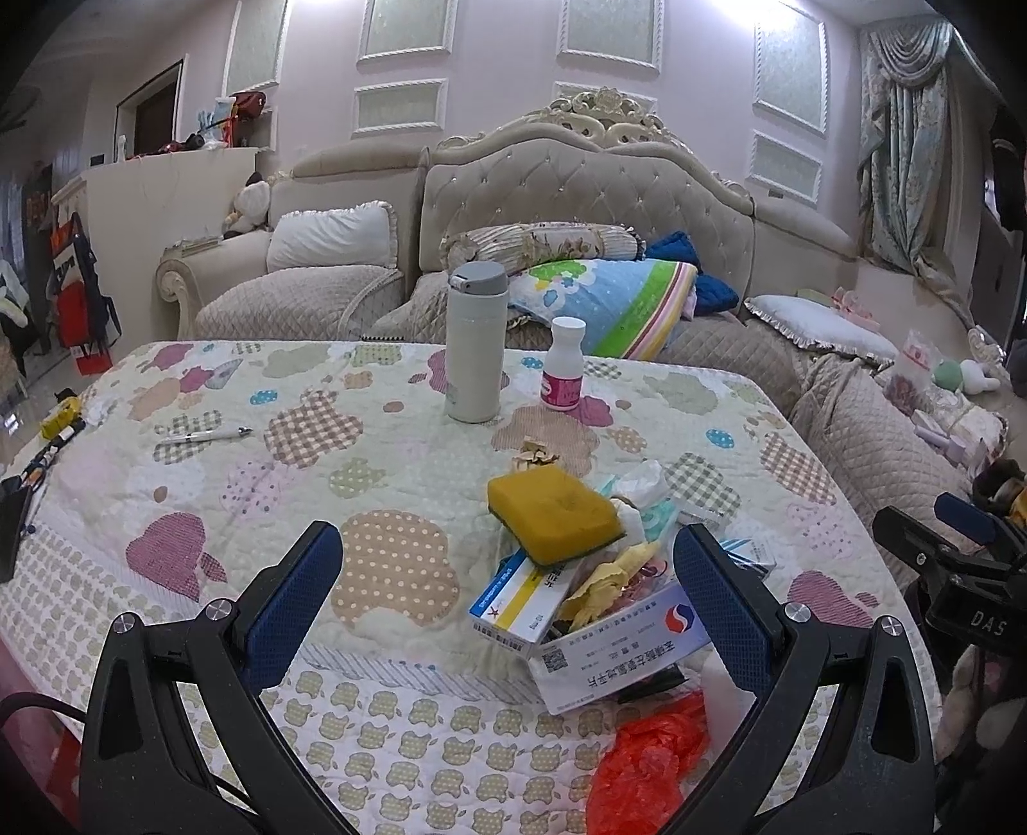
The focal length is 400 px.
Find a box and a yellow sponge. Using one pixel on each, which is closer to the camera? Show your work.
Box: pixel (515, 613), depth ≈ 20.9 cm
Yellow sponge: pixel (558, 520), depth ≈ 24.9 cm
Depths: 20.9 < 24.9
Closer to the camera: box
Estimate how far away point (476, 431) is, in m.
0.438
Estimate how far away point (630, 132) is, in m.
1.343
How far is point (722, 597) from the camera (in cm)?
8.0
